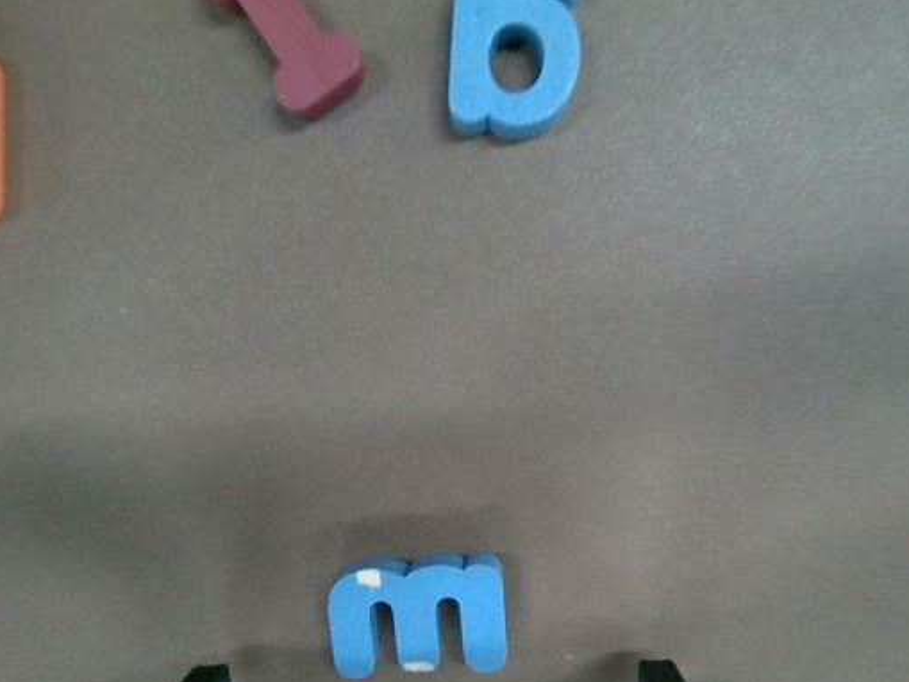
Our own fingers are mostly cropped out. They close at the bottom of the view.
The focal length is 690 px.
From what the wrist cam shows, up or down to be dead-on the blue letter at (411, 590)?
up
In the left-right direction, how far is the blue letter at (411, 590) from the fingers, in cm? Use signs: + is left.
0.4
